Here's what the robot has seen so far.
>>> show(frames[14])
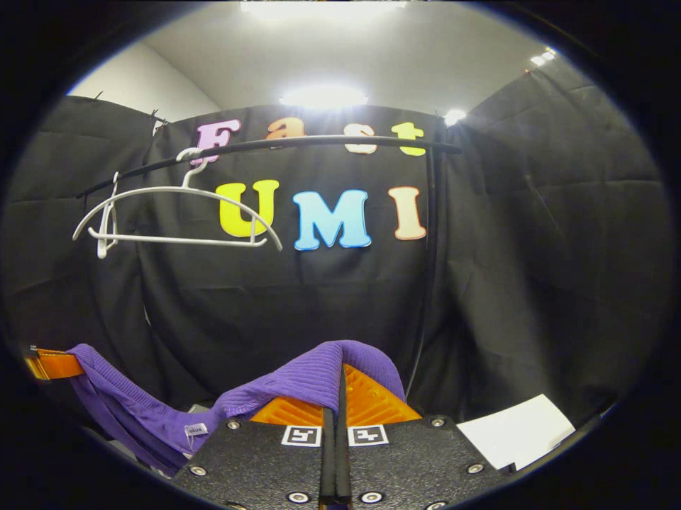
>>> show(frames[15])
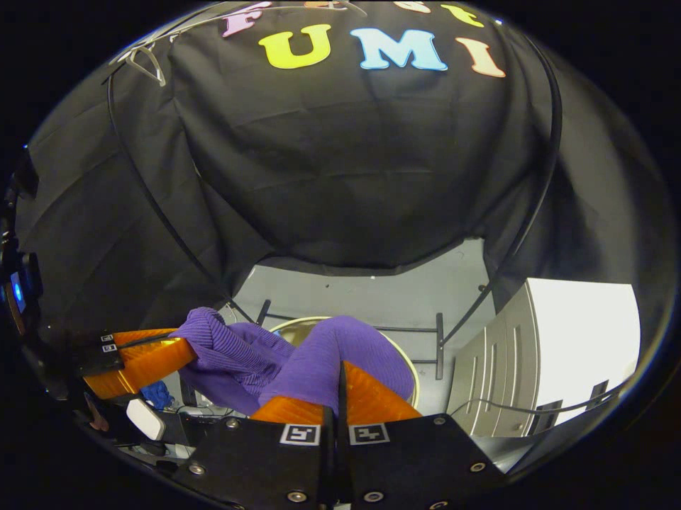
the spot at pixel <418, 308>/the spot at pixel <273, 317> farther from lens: The spot at pixel <273, 317>.
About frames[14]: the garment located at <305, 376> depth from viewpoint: 11 cm.
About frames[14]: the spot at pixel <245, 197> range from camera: 97 cm.
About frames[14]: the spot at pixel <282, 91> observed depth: 202 cm.
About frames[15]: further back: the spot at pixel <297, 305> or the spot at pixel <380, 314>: The spot at pixel <297, 305>.
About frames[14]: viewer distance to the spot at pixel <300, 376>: 11 cm.
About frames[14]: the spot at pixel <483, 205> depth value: 91 cm.
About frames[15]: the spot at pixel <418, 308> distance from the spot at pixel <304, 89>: 127 cm.
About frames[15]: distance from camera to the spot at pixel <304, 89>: 58 cm.
